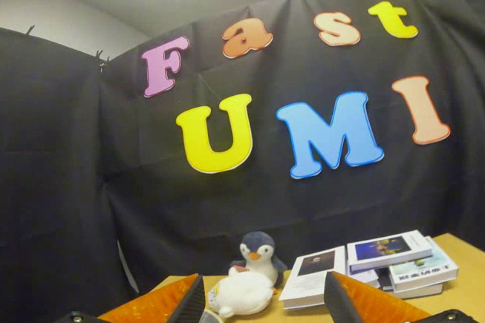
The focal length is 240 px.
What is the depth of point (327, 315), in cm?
49.9
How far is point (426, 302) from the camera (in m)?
0.409
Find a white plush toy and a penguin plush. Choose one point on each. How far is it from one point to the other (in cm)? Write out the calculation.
White plush toy: at (239, 295), depth ≈ 56.4 cm
Penguin plush: at (262, 262), depth ≈ 69.8 cm
Difference across the image ≈ 8.3 cm
Depth difference = 69.8 − 56.4 = 13.4 cm
Distance = √(difference across the image² + depth difference²) = √(8.3² + 13.4²) = 15.8 cm
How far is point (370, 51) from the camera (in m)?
0.812
